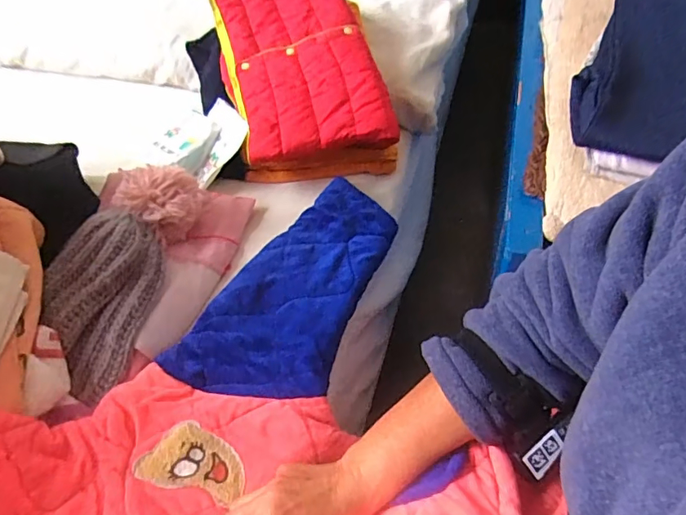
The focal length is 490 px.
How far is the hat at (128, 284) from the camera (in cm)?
54.4
